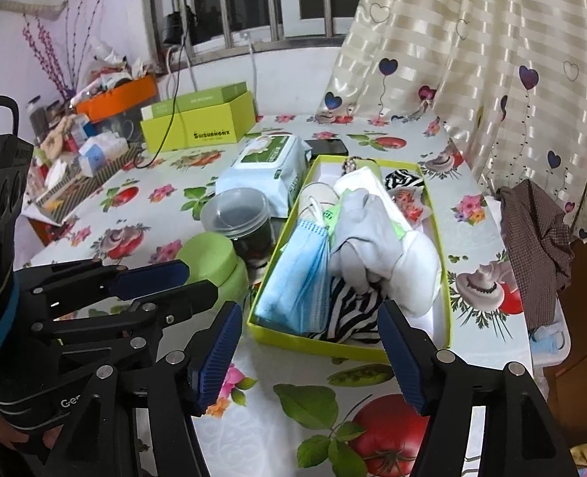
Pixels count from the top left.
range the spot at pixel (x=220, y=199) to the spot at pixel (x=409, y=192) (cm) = 21
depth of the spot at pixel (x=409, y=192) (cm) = 27
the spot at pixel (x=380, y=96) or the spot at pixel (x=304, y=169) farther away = spot at pixel (x=380, y=96)
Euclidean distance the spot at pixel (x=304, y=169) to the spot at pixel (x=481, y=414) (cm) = 36
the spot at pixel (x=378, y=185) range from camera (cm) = 26
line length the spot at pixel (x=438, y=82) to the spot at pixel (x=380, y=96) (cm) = 15
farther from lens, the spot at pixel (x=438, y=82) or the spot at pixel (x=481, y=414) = spot at pixel (x=438, y=82)
